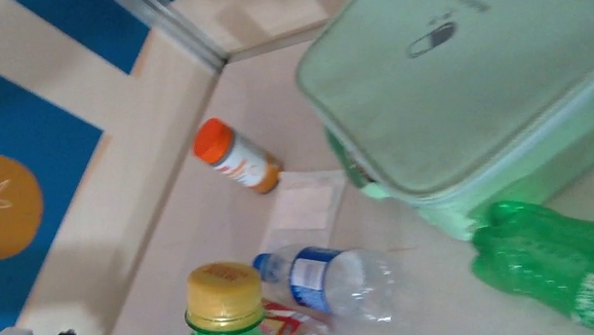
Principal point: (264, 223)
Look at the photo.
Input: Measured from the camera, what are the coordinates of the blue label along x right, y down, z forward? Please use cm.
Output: (3.9, 3.9, 35.0)
